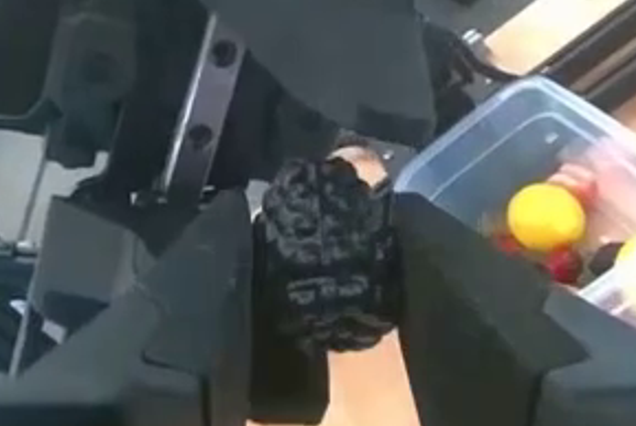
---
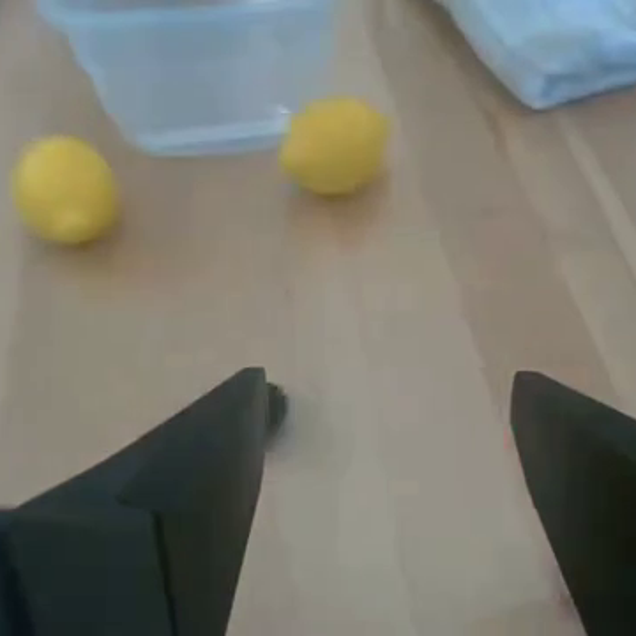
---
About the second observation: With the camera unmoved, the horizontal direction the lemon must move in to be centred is right.
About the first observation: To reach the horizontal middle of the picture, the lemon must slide left.
